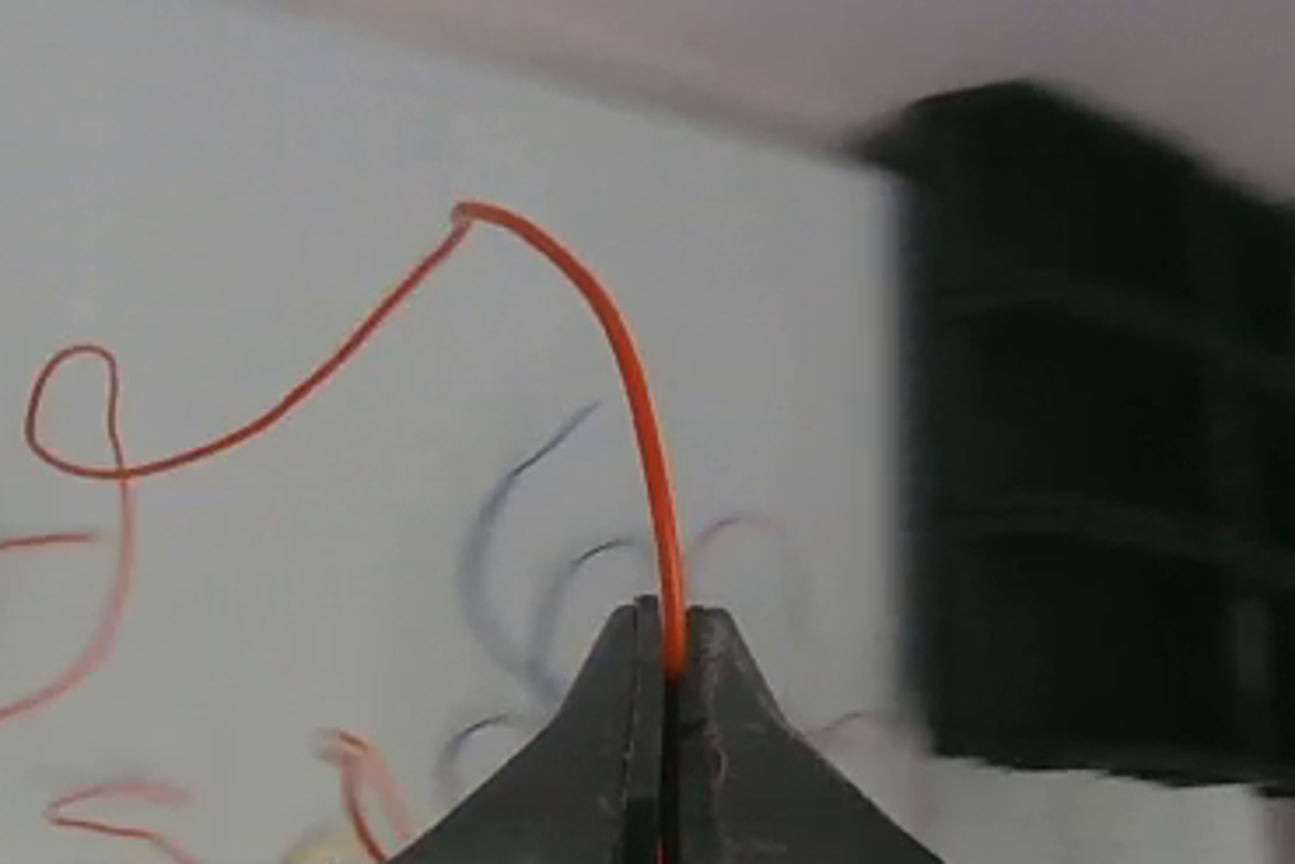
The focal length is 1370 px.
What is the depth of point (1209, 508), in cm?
75.2
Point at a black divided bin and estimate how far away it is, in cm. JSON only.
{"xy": [1132, 596], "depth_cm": 77.4}
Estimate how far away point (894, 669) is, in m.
0.697
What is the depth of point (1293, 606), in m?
0.802
